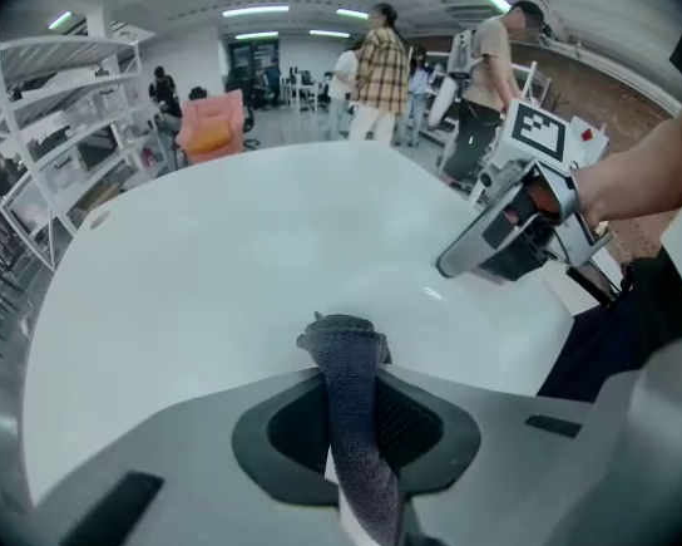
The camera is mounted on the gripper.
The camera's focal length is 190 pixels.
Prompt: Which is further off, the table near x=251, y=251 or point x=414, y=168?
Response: point x=414, y=168

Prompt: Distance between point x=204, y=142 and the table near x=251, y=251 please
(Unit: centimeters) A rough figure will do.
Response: 193 centimeters

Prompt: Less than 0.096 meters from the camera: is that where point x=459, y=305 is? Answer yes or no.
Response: no

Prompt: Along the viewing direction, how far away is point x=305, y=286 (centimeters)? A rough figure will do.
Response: 19 centimeters

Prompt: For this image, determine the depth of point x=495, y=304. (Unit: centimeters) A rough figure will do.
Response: 19 centimeters

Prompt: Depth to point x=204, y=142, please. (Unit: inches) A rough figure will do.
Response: 51 inches

